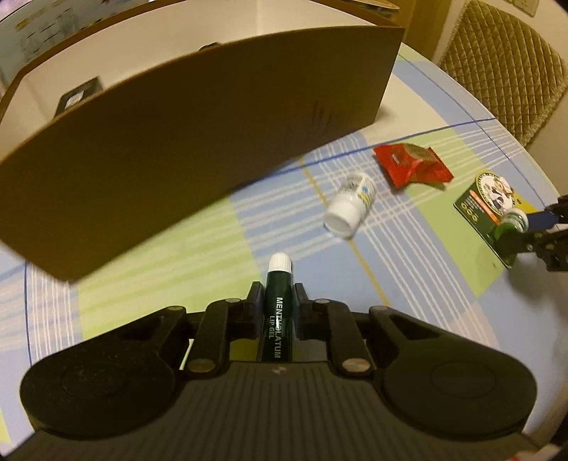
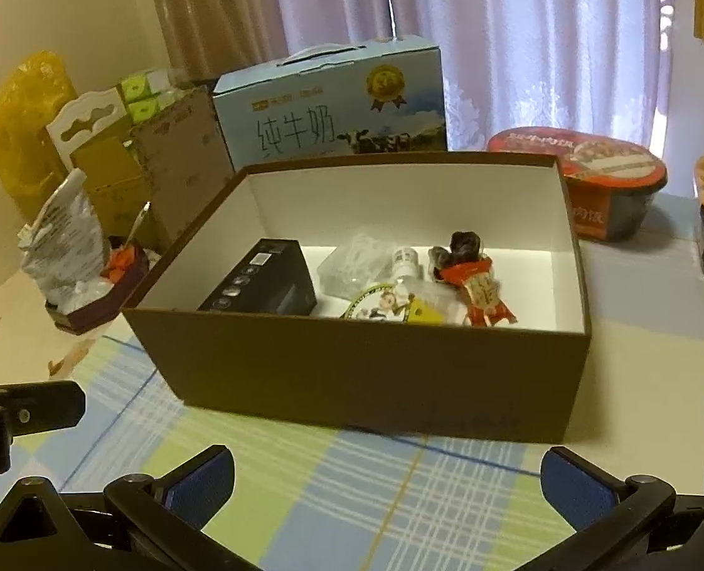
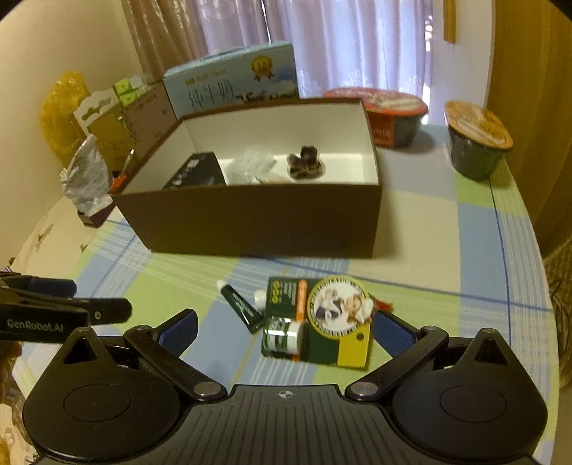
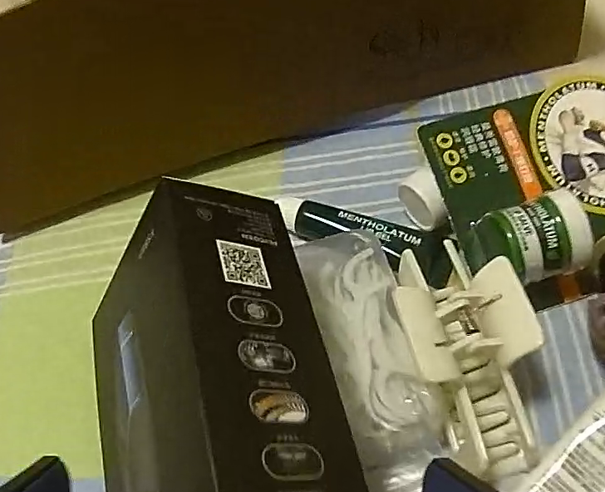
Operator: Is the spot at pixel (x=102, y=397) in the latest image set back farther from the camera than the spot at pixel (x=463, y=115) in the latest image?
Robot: No
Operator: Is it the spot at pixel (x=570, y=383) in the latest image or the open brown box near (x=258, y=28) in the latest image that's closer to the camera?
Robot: Should be the spot at pixel (x=570, y=383) in the latest image.
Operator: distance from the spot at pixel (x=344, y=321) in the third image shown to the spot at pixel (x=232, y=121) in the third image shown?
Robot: Looks like 39.0 cm.
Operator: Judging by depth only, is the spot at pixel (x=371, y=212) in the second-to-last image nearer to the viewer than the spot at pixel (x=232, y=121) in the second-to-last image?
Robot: Yes
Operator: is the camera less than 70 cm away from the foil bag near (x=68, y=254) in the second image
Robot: No
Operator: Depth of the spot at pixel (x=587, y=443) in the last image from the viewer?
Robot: About 17.6 cm.
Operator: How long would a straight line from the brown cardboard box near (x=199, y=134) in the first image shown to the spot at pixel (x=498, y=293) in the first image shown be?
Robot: approx 25.9 cm
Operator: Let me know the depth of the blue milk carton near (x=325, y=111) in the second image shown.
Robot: Around 52.2 cm.
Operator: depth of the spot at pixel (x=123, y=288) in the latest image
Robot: I'd say 19.3 cm.
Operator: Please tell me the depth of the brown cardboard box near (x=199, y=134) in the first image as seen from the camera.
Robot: 14.2 cm or so.
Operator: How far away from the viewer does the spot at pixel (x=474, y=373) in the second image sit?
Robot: It's 27.2 cm away.
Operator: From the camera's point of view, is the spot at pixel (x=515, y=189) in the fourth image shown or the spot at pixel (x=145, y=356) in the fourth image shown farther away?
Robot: The spot at pixel (x=515, y=189) in the fourth image shown, I'd say.
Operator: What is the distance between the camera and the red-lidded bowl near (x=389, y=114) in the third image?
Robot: The depth is 38.7 cm.
